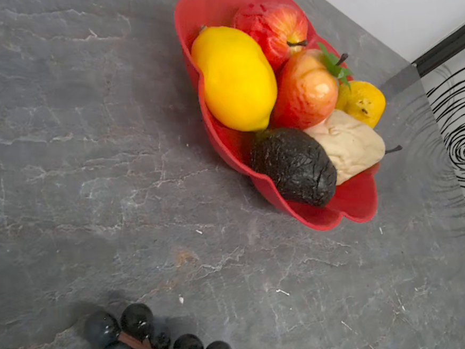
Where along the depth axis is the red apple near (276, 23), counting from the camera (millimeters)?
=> 307 millimeters
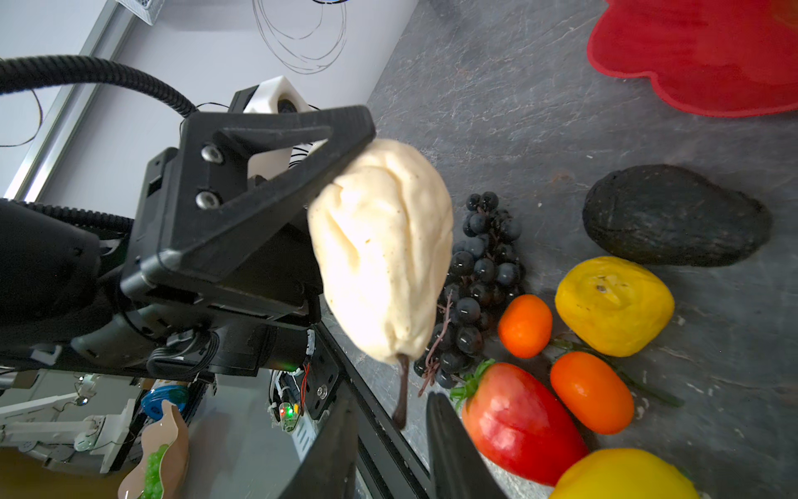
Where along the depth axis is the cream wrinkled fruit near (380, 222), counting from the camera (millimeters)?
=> 91 millimeters
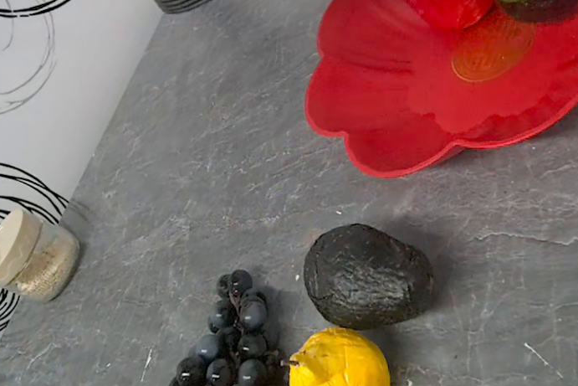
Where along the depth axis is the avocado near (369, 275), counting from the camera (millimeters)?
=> 299 millimeters
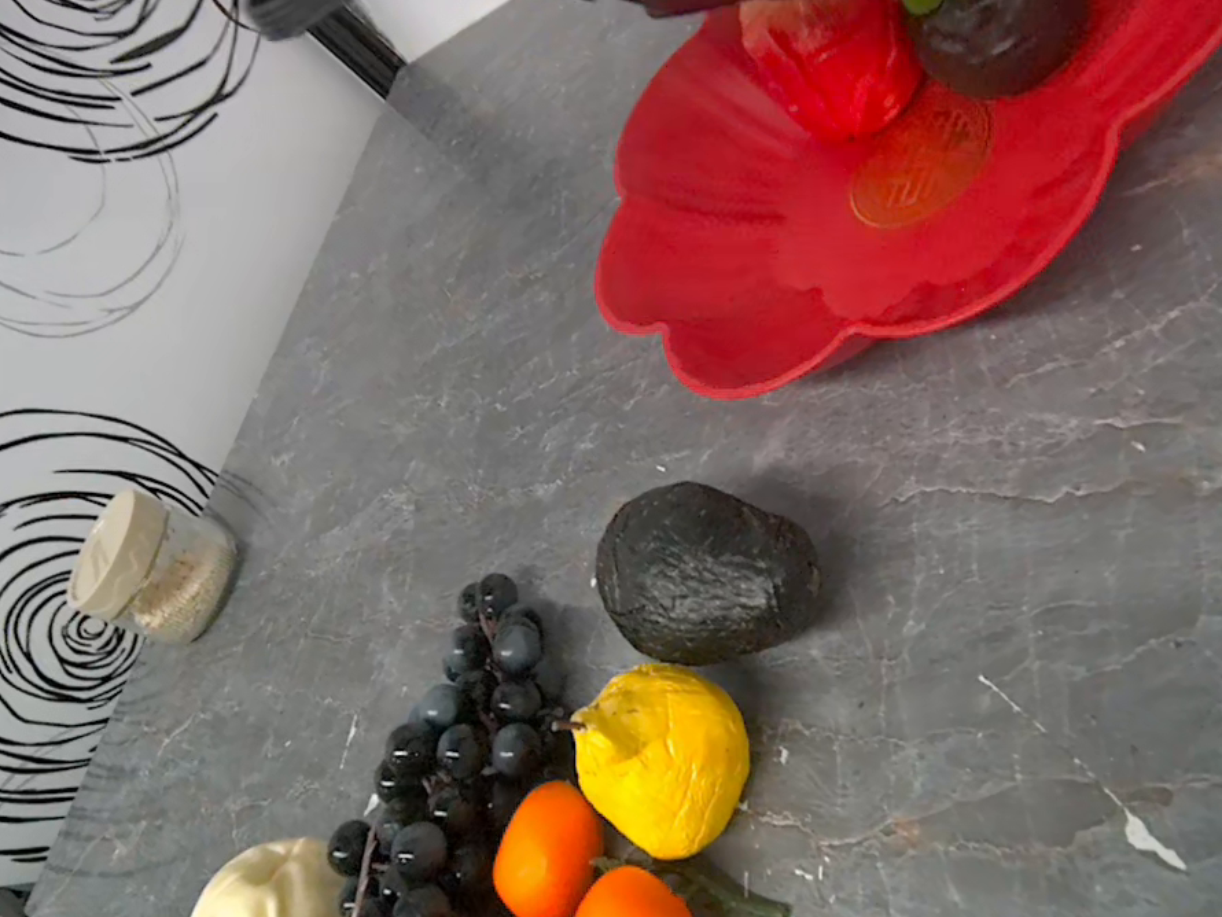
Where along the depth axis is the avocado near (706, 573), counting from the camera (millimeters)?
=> 280 millimeters
